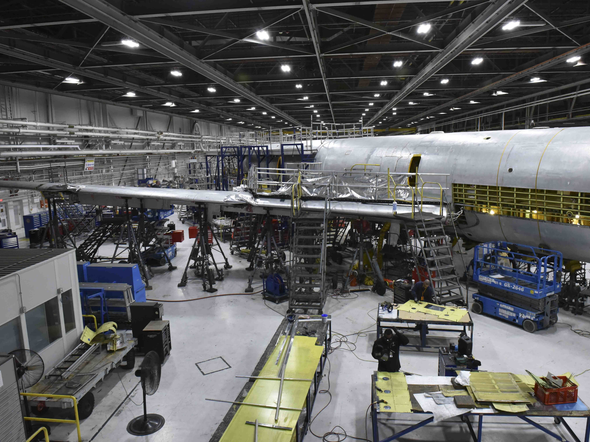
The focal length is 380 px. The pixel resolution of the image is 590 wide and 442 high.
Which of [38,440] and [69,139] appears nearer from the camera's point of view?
[38,440]

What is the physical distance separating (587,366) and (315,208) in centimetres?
968

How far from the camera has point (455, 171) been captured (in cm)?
1418

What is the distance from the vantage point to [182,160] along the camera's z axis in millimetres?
45845

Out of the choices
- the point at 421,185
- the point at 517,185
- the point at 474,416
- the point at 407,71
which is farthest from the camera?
the point at 407,71

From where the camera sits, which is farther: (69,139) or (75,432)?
(69,139)

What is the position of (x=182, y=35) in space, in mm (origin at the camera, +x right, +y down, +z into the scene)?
(-4512, -7472, 15144)

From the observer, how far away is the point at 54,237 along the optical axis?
60.1ft

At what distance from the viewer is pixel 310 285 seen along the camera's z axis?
13.1m

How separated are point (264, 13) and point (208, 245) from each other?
9762mm

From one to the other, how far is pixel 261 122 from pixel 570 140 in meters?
40.8

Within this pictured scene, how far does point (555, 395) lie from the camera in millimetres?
6457

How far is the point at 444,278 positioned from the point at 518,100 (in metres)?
24.3

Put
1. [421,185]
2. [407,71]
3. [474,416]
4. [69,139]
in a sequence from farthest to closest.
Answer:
[69,139], [407,71], [421,185], [474,416]

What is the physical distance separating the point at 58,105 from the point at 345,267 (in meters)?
21.4

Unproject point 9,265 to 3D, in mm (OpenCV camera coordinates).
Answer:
(-6455, 1011, 8586)

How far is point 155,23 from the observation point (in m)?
11.7

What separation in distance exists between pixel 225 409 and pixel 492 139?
12.5 metres

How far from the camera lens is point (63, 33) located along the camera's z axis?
14516 mm

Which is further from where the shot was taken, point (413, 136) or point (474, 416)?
point (413, 136)

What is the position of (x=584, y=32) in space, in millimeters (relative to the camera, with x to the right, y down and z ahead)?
(10937, -7118, 13995)

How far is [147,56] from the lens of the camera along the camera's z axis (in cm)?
1725

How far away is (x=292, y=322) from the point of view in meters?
10.3
